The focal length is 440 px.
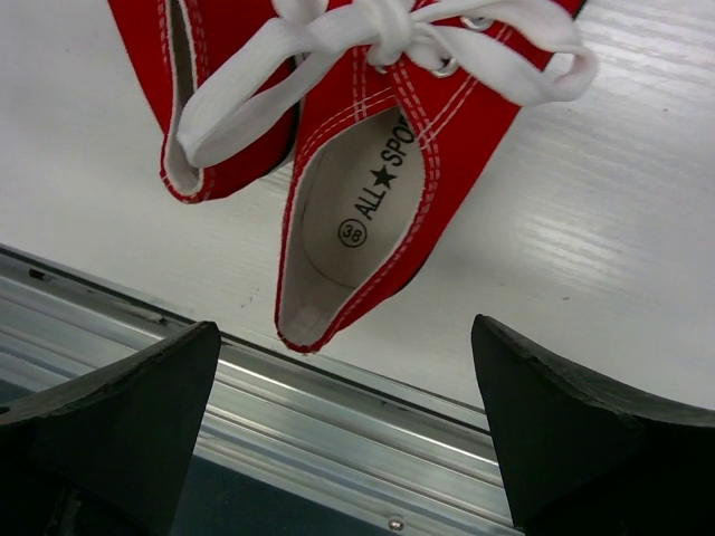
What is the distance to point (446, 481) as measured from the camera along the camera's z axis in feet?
0.897

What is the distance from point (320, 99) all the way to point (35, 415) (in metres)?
0.110

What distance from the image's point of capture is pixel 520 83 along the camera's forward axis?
11.4 cm

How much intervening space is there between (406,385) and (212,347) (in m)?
0.137

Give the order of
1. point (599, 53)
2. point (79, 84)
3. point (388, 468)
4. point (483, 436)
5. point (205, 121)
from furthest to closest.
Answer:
point (388, 468)
point (483, 436)
point (79, 84)
point (599, 53)
point (205, 121)

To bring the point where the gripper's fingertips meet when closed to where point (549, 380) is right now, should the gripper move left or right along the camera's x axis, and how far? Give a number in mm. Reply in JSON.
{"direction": "right", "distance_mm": 44}

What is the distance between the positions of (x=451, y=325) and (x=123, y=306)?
0.652 feet

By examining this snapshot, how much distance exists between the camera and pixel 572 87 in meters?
0.121

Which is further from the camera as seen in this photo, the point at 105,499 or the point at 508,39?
the point at 508,39

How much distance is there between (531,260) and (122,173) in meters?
0.213

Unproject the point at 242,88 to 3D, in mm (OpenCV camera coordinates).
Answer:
(-28, -43, 104)

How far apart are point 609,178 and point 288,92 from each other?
0.141 m

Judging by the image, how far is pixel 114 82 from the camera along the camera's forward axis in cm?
21.1

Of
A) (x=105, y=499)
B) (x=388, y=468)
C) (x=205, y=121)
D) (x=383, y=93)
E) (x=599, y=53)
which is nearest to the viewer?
(x=105, y=499)

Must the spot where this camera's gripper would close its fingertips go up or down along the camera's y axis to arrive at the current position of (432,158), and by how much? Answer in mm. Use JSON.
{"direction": "up", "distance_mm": 54}

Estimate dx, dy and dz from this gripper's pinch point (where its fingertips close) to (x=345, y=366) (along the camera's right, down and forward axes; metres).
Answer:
(-0.003, 0.036, 0.105)

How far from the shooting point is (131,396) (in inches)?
3.64

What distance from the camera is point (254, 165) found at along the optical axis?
164 millimetres

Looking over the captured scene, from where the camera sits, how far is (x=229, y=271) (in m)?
0.244

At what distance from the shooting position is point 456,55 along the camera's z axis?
0.116m

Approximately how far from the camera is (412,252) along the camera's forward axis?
15.9 centimetres

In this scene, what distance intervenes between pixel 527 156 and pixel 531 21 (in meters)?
0.079

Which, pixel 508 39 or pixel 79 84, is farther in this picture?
pixel 79 84

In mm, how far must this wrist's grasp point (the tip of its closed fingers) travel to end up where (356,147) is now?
81

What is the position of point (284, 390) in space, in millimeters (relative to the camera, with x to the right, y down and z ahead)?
(-46, 73, 270)

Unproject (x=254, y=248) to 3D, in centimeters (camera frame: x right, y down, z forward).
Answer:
(-5.6, -1.2, 23.4)
